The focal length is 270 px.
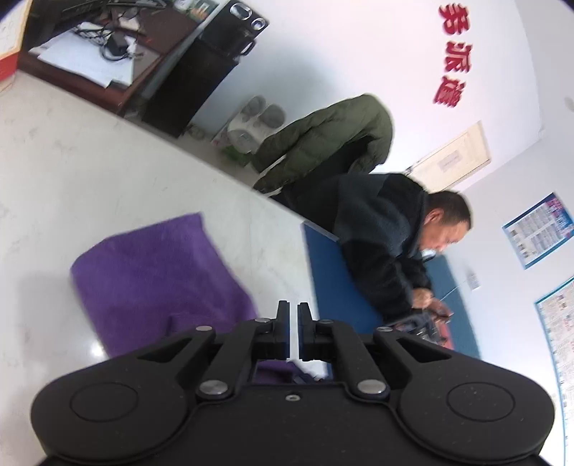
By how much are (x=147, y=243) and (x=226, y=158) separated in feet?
5.850

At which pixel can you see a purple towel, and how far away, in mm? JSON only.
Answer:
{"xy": [154, 272], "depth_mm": 313}

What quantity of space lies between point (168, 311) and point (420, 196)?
2.893 ft

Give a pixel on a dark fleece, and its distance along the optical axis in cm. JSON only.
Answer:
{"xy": [387, 229], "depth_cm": 74.6}

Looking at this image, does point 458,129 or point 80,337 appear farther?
point 458,129

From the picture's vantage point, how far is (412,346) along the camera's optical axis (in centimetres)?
8.0

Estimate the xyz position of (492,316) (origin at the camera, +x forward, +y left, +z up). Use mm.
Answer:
(2142, -2086, -745)

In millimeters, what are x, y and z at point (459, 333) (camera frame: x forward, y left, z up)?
(2300, -1745, -922)

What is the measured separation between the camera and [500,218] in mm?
2415

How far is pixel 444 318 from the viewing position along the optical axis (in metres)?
0.932

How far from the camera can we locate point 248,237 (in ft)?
1.625

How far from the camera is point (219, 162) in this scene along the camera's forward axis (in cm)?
188.8

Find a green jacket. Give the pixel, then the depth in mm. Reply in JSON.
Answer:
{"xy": [323, 140], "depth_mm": 1050}

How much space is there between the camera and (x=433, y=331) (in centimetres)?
64.8

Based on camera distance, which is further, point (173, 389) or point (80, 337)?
point (80, 337)

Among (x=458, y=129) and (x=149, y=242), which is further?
(x=458, y=129)

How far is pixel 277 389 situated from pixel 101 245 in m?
0.288

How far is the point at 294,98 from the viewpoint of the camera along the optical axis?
178.6 centimetres

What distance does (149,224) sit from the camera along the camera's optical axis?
346 millimetres

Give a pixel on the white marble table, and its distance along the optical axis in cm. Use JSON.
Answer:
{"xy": [72, 161], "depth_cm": 27.5}

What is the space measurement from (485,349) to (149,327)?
294.8 centimetres
